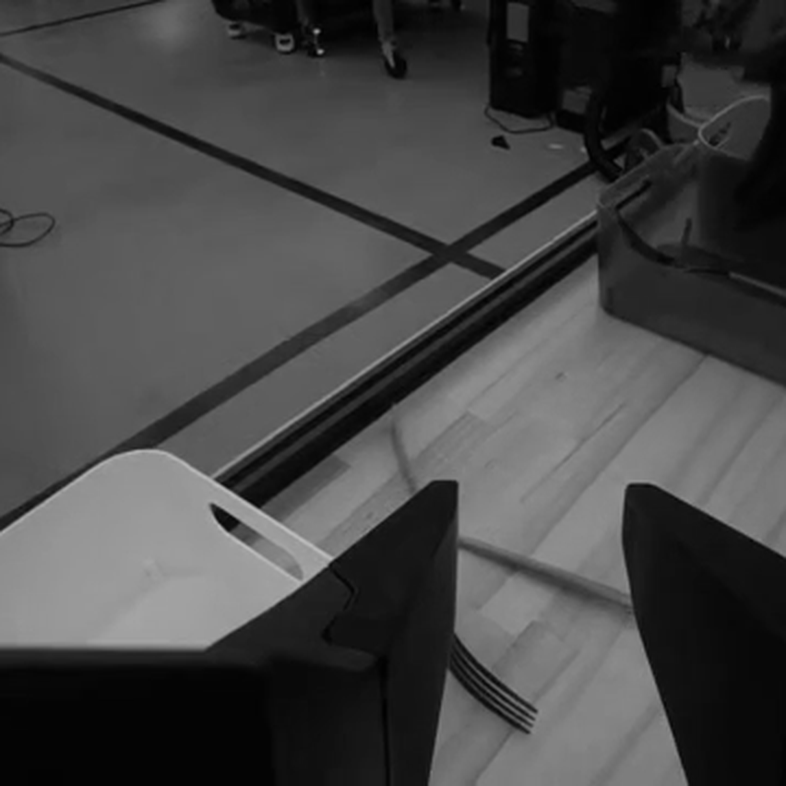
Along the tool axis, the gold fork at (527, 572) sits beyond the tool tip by 0.204 m.
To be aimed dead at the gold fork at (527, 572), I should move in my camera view down.
